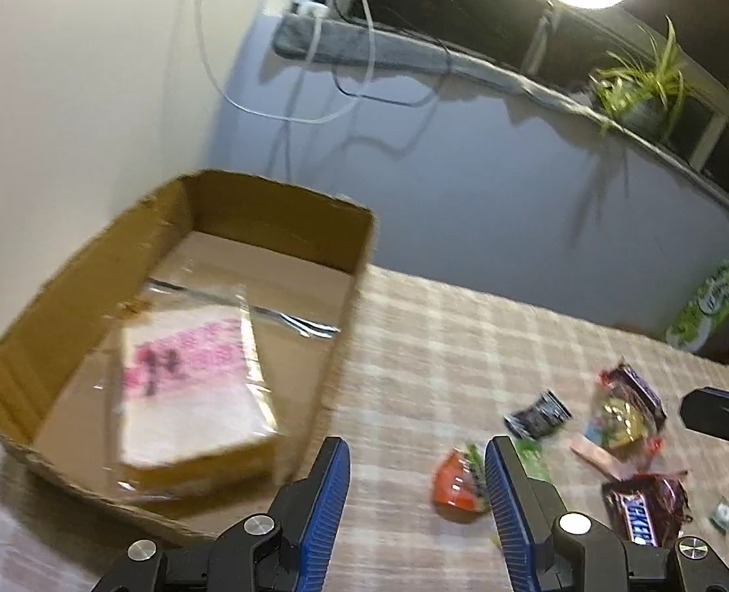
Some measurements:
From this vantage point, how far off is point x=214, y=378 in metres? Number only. 0.187
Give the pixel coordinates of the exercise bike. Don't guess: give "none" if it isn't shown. none
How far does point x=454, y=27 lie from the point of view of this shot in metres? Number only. 1.027
